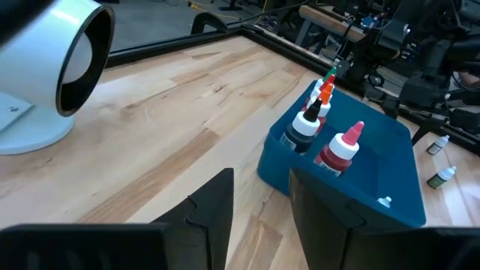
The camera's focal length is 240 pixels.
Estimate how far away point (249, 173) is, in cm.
31.6
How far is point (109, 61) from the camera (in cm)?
39.5
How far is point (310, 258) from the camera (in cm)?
8.2
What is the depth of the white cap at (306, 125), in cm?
26.0
